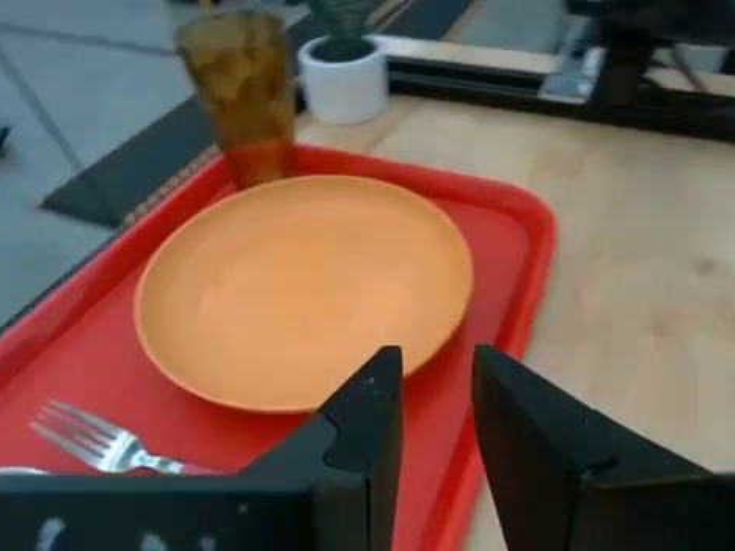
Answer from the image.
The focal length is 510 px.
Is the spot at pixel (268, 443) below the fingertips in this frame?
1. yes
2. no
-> 1
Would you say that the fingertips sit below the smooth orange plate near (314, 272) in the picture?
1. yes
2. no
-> 1
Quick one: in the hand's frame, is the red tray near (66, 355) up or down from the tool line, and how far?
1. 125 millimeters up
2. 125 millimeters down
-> 2
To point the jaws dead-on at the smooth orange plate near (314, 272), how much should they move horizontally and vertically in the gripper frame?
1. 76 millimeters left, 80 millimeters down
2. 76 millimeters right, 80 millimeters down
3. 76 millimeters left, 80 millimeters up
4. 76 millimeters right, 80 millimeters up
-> 1
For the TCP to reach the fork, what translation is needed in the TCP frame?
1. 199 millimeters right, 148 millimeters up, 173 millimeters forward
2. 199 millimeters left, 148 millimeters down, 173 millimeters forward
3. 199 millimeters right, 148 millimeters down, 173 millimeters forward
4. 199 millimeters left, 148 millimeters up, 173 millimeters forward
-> 2
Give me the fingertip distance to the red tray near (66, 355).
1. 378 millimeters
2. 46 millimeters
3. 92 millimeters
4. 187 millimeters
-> 1
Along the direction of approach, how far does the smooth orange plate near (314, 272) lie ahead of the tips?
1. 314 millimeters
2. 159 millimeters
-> 1
